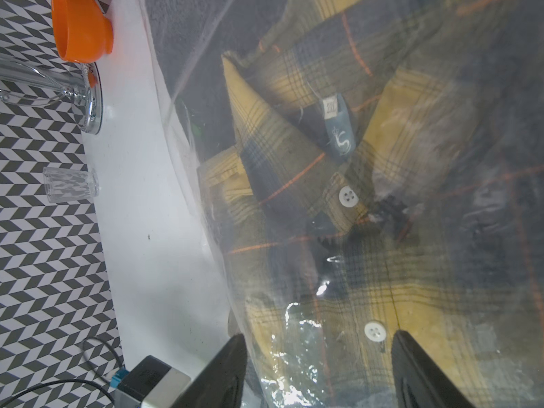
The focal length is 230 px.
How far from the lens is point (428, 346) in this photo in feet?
0.347

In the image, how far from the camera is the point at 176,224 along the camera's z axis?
34.4cm

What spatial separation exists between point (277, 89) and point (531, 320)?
16.9 centimetres

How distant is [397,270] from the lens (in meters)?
0.113

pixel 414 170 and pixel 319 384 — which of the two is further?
pixel 319 384

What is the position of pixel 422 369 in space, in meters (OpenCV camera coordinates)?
(0.046, 0.047, 0.064)

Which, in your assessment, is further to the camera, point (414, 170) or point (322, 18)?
point (322, 18)

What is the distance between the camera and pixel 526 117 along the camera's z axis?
7.9cm

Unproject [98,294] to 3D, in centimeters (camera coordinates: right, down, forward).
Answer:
(-45.4, 22.6, 65.8)

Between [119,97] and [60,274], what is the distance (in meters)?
0.447

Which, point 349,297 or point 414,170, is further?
point 349,297

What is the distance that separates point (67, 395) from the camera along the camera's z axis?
608 mm

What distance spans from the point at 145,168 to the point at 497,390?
45.0 cm

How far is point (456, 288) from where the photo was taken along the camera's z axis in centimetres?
9.7

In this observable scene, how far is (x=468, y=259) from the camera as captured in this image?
94mm

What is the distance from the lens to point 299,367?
15.3 centimetres

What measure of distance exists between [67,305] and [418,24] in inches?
32.54
